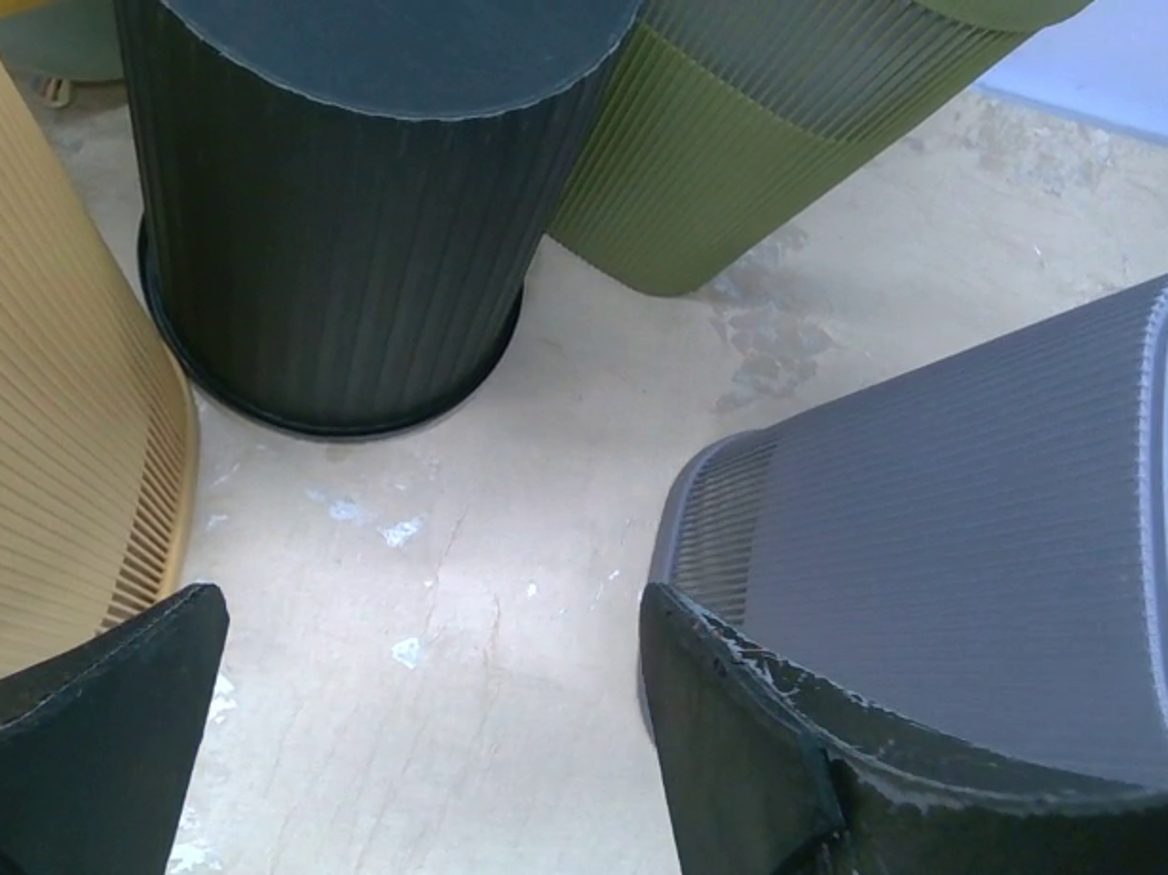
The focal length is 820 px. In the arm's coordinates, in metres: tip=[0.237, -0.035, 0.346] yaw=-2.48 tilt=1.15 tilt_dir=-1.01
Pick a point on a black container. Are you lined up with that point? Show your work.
Black container: pixel (361, 128)
Spot straight below the gripper: (329, 674)
Gap right in the image ≈ -0.014 m (as if seen from straight overhead; perspective puts the point's pixel right of the landing spot)
Gap up in the image ≈ 0.153 m
Image right, in the arm's axes = (cos(yaw), sin(yaw)) = (cos(-2.48), sin(-2.48)) = (-0.789, -0.614)
Image up, in the arm's axes = (-sin(yaw), cos(yaw)) = (0.614, -0.789)
Move = gap right * image right + gap up * image up = -0.014 * (-0.789, -0.614) + 0.153 * (0.614, -0.789) = (0.105, -0.112) m
Target = tip + move = (0.237, -0.035) + (0.105, -0.112) = (0.342, -0.147) m
Length of the move = sqrt(0.105^2 + (-0.112)^2) = 0.154 m
Lined up (within 0.02 m)? 0.154 >= 0.02, so no
